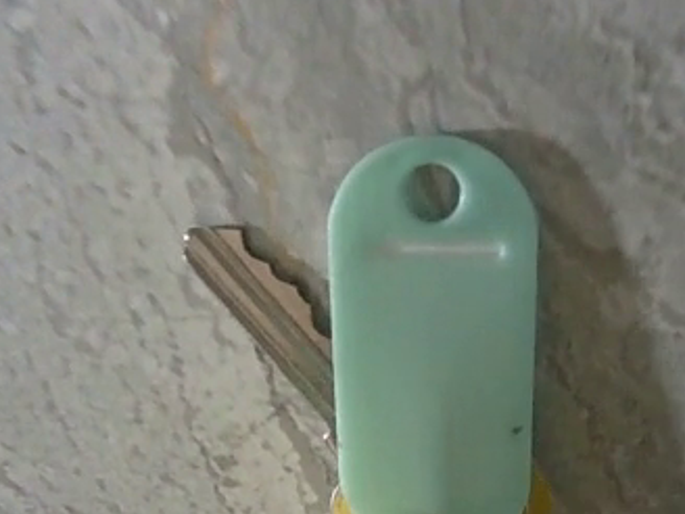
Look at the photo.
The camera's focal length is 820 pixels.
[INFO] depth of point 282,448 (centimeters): 10.5
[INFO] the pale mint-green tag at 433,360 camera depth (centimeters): 8.6
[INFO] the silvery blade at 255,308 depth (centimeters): 9.9
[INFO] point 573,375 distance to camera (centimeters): 8.9
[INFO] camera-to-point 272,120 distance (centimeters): 9.0
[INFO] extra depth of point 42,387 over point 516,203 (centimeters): 3.3
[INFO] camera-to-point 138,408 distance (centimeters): 11.0
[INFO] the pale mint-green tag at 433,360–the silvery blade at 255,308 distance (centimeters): 2.5
